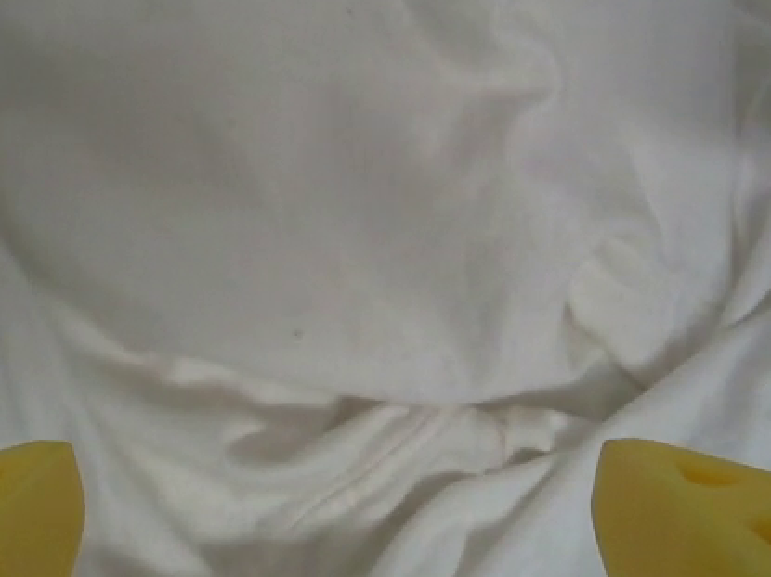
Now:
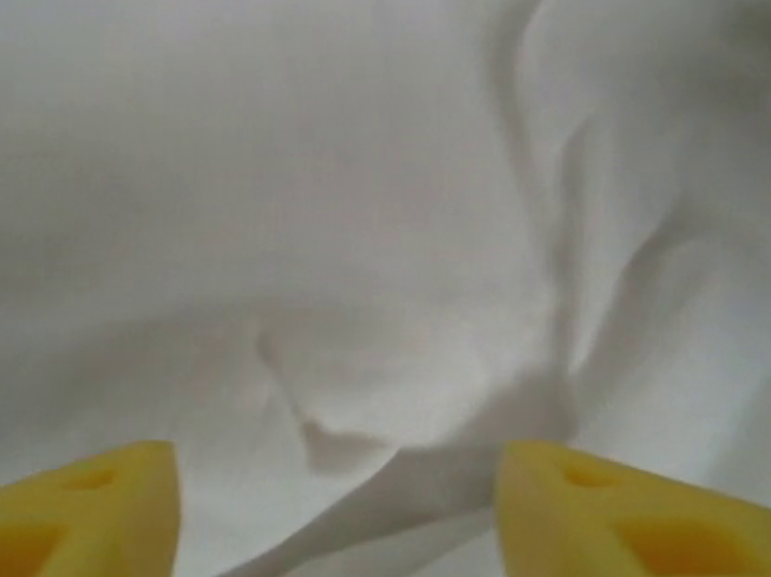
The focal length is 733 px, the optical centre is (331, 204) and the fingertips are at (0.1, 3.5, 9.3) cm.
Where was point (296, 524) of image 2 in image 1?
[526, 385]
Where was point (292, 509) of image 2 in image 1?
[533, 372]
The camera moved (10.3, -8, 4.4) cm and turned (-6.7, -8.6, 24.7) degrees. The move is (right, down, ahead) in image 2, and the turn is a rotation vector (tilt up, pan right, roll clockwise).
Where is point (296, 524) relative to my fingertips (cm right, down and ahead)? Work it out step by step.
In image 1: (526, 385)
Lens distortion: small
With the camera's turn undone = (526, 385) rotated by (6.7, 8.6, -24.7) degrees = (686, 181)
Disparity in x = 686 − 296 = 390 px
Pixels from centre = 686 − 331 = 355 px
Depth = (focal length × move right − pixels from centre × move ahead) ÷ disparity = (733 × 10.3 − 355 × 4.4) ÷ 390 = (7549.9 − 1562) ÷ 390 = 5987.9 ÷ 390 = 15.4 cm
Right of the camera = (x − centre x) × depth ÷ focal length = (296 − 331) × 15.4 ÷ 733 = -0.7 cm
Down from the camera = (y − centre y) × depth ÷ focal length = (524 − 204) × 15.4 ÷ 733 = 6.7 cm
From the fingertips = (right, down, depth) − fingertips = (-0.7, 6.7, 15.4) − (0.1, 3.5, 9.3) = (-0.8, 3.2, 6.1) cm
Would the fingertips close on that exact spot? no
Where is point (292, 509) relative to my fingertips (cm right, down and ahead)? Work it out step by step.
In image 1: (533, 372)
Lens distortion: small
With the camera's turn undone = (533, 372) rotated by (6.7, 8.6, -24.7) degrees = (688, 166)
Disparity in x = 688 − 292 = 396 px
Pixels from centre = 688 − 331 = 357 px
Depth = (focal length × move right − pixels from centre × move ahead) ÷ disparity = (733 × 10.3 − 357 × 4.4) ÷ 396 = (7549.9 − 1570.8) ÷ 396 = 5979.1 ÷ 396 = 15.1 cm
Right of the camera = (x − centre x) × depth ÷ focal length = (292 − 331) × 15.1 ÷ 733 = -0.8 cm
Down from the camera = (y − centre y) × depth ÷ focal length = (509 − 204) × 15.1 ÷ 733 = 6.3 cm
From the fingertips = (right, down, depth) − fingertips = (-0.8, 6.3, 15.1) − (0.1, 3.5, 9.3) = (-0.9, 2.8, 5.8) cm
Would the fingertips close on that exact spot? no
